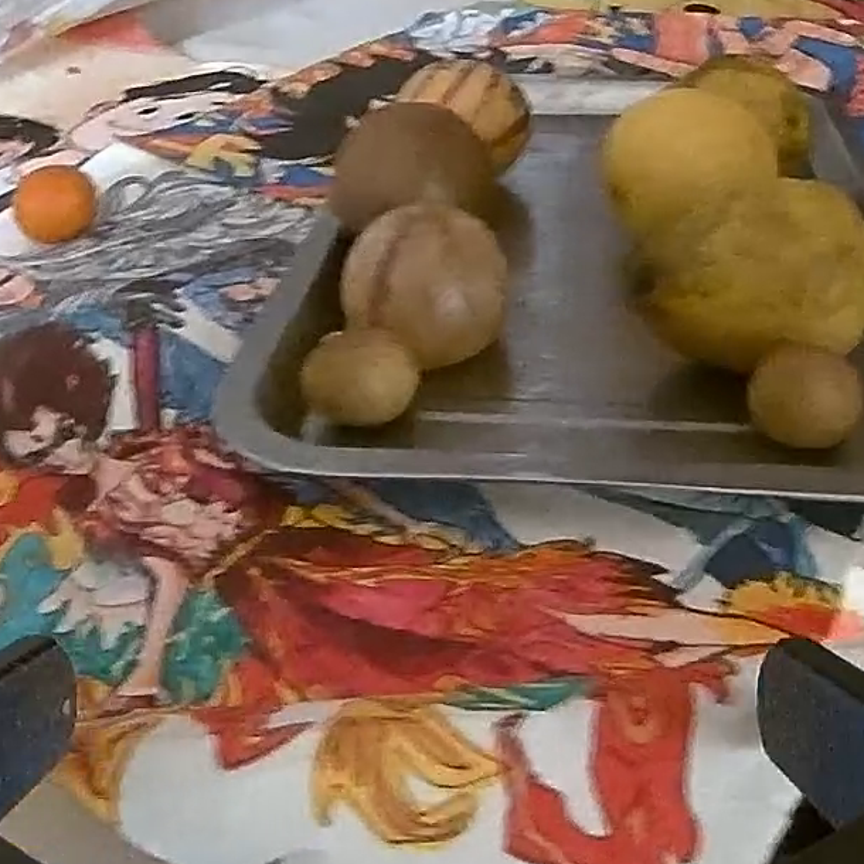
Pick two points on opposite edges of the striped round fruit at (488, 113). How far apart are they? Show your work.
Physical size ≈ 4.8 cm
Endpoints: (424, 68), (527, 141)
Apparent size = √((527 - 424)² + (141 - 68)²) = 126 px
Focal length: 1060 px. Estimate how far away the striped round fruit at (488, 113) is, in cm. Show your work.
Depth = focal length × physical size / apparent size = 1060 × 4.8 / 126 = 40.4 cm
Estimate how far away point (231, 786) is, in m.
0.148
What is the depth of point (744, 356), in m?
0.271
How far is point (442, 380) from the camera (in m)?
0.300
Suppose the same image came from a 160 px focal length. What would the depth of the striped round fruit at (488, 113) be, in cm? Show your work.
Depth = focal length × physical size / apparent size = 160 × 4.8 / 126 = 6.1 cm
